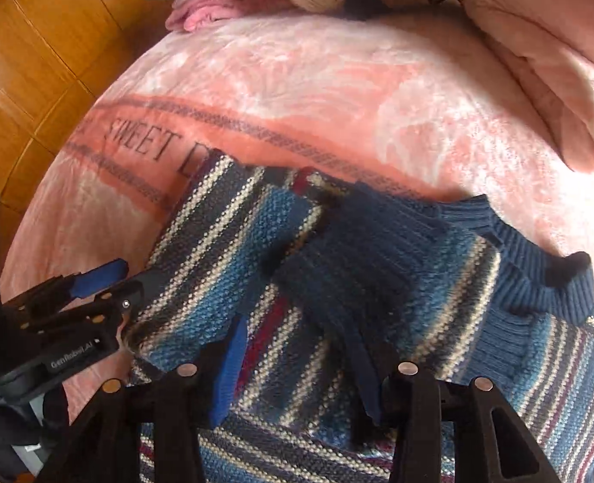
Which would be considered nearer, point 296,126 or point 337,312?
point 337,312

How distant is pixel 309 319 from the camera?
167mm

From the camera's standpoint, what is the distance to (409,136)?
218 millimetres

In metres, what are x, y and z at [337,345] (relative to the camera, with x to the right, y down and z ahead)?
(0.026, 0.065, 0.155)

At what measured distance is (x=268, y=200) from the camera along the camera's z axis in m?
0.192

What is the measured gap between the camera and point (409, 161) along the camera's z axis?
0.208 m

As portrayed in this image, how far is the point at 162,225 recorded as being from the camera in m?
0.231

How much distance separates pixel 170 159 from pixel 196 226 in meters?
0.125

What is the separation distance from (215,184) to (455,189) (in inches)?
7.67

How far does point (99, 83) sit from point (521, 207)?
1.774m

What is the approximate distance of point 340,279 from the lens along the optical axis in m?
0.158

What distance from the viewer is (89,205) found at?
26.3 cm

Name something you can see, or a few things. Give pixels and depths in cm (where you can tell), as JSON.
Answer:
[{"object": "small striped knitted sweater", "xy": [383, 302], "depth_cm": 14.4}, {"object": "collar", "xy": [534, 267]}]

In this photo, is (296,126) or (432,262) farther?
(296,126)

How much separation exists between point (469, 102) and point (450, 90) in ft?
0.087

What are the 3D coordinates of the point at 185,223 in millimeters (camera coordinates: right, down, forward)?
(-83, -14, 184)

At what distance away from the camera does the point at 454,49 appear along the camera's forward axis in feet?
0.871

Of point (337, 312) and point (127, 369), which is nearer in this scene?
point (337, 312)
